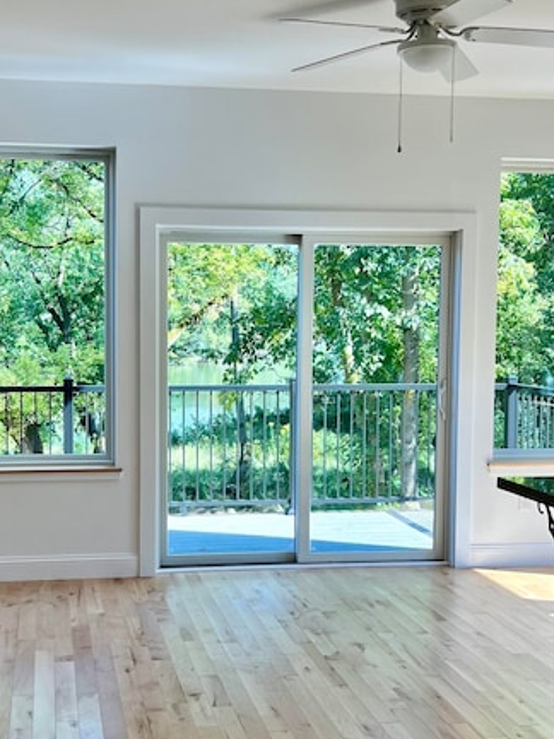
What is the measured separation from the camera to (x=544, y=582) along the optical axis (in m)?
5.33

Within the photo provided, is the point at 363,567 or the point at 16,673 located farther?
the point at 363,567

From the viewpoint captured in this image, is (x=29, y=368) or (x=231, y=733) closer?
(x=231, y=733)

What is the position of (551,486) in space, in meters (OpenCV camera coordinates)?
(0.62, 0.27, 2.20)

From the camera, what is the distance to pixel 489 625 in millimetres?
4544

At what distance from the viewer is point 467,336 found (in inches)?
219

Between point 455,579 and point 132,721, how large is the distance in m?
2.53

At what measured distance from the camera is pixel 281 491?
5.53 meters

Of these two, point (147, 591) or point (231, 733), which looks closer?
point (231, 733)

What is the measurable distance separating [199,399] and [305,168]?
1.40 m

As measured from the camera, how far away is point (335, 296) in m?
5.50

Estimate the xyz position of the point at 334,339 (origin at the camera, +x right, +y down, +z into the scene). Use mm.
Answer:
(322, -167, 5504)

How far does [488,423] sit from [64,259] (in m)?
2.58

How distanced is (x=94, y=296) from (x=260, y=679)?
240cm

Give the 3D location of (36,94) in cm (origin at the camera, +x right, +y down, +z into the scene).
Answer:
(-127, -144, 502)

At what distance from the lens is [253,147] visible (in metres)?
5.26

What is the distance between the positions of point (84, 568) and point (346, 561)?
4.95 feet

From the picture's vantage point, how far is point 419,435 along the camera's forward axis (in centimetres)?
566

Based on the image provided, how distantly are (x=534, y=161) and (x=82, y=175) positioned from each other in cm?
260

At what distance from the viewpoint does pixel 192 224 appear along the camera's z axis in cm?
521

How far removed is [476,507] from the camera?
563 centimetres
